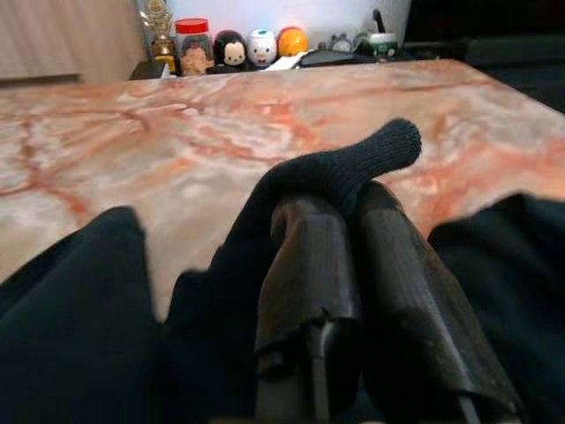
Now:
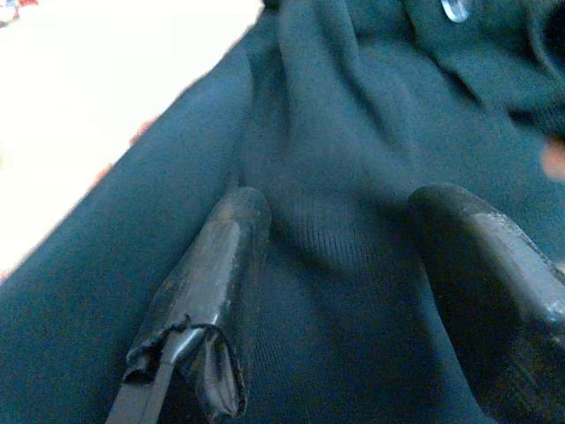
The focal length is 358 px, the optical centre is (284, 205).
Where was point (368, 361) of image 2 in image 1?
out of view
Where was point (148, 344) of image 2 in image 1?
on the gripper
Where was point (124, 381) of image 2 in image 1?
on the gripper
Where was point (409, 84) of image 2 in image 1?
out of view
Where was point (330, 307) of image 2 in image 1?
out of view
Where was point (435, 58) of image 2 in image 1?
out of view
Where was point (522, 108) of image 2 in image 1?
out of view
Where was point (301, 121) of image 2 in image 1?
out of view
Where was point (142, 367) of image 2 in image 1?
on the gripper
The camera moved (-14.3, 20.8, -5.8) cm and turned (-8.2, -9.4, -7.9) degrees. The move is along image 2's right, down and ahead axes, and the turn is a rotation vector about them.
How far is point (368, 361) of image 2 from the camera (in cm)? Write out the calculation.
In image 1: out of view, so can't triangulate
Estimated depth ~ 8.4 cm
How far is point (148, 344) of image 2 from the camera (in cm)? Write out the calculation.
In image 1: it moves with the camera, so can't triangulate
Estimated depth ~ 5.6 cm
